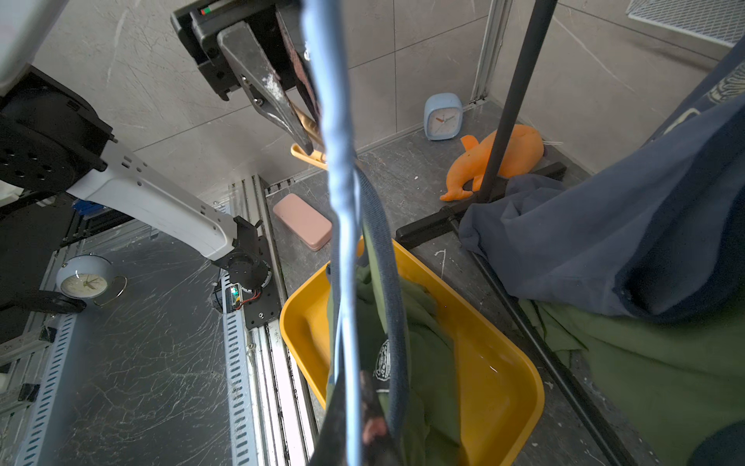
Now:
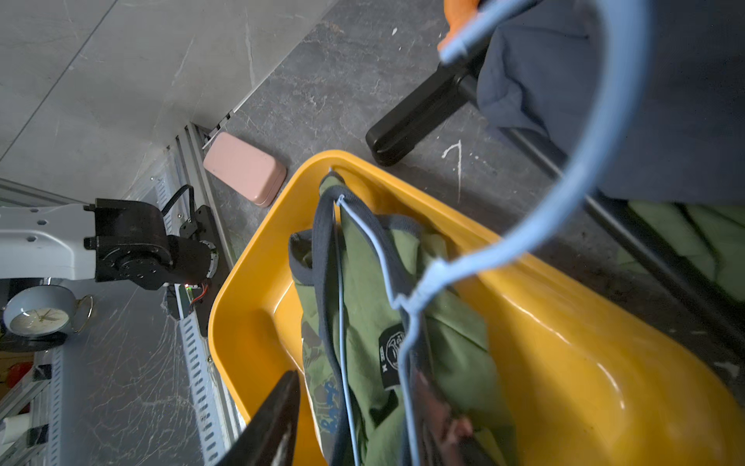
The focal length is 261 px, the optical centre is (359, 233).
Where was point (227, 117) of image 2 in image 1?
[287, 181]
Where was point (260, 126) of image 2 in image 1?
[318, 198]
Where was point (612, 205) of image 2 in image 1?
[510, 300]
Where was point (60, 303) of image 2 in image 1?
[106, 275]
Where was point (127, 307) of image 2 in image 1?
[167, 294]
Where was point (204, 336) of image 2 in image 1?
[250, 328]
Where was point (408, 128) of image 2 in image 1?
[420, 234]
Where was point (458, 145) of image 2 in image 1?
[444, 251]
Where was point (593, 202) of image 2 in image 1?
[503, 297]
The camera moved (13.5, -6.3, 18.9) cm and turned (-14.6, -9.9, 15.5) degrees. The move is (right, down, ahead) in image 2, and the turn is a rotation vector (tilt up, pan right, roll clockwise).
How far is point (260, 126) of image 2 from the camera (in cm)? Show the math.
Match in image 1: (318, 198)
Lens distortion: small
Without the rotation = (318, 198) rotated by (14.6, 9.9, -15.5) degrees = (344, 135)
Parallax in x = 344 - 260 = 84 px
Pixels from centre = 344 - 359 = -15 px
Depth = (focal length * move right - pixels from centre * move ahead) / parallax = (261 * 13.5 - (-15) * 18.9) / 84 = (3523.5 - (-283.5)) / 84 = 3807 / 84 = 45.3 cm
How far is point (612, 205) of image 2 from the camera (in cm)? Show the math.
Match in image 1: (510, 300)
Lens distortion: small
Without the rotation = (510, 300) rotated by (14.6, 9.9, -15.5) degrees = (580, 183)
Parallax in x = 580 - 612 = -32 px
Pixels from centre = 580 - 359 = 221 px
Depth = (focal length * move right - pixels from centre * move ahead) / parallax = (261 * 13.5 - 221 * 18.9) / (-32) = (3523.5 - 4176.9) / (-32) = -653.4 / (-32) = 20.4 cm
